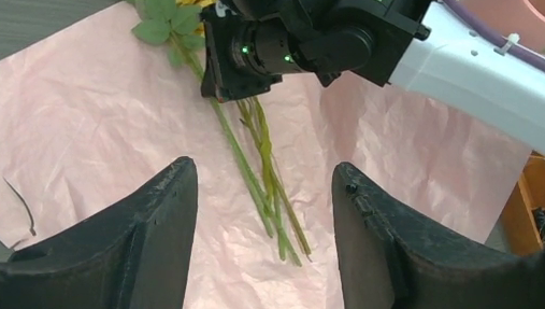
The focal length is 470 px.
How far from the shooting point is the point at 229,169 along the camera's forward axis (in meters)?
0.533

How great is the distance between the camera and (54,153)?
17.83 inches

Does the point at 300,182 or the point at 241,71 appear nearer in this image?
the point at 241,71

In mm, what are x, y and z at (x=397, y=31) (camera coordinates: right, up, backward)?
(88, 86, -321)

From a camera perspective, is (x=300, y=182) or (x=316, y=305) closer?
(x=316, y=305)

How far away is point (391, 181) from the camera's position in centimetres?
56.1

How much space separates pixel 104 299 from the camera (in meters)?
0.069

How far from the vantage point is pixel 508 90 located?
32.0cm

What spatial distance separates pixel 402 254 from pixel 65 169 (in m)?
0.437

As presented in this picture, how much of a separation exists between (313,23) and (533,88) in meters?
0.163

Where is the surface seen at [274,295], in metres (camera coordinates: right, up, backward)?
(0.002, -0.146, -0.497)

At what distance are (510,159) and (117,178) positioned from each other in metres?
0.410

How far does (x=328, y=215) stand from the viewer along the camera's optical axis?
0.570m

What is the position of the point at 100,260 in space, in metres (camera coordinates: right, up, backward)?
(-0.027, -0.016, -0.073)

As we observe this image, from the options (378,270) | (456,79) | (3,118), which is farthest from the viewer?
(3,118)

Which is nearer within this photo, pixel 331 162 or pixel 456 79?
pixel 456 79

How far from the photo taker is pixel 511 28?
452 millimetres

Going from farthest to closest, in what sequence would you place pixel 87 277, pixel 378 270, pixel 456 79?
pixel 456 79 → pixel 378 270 → pixel 87 277

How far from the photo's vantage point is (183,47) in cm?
55.8

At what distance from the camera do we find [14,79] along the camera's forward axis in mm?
466

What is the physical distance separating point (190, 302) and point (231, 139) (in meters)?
0.187

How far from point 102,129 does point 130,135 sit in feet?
0.095

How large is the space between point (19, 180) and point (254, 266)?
244mm
